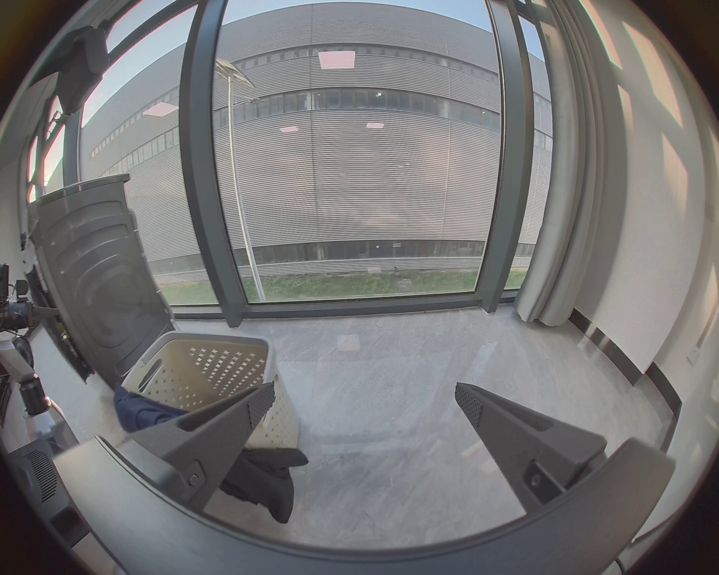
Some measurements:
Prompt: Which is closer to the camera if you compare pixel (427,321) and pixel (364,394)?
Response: Pixel (364,394)

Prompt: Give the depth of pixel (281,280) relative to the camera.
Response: Approximately 39.9 in

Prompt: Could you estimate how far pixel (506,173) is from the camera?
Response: Approximately 29.6 in

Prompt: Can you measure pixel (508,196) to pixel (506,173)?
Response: Approximately 4.9 in

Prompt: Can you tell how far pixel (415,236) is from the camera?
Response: Approximately 37.6 in

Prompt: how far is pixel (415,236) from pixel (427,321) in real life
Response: Approximately 17.7 in

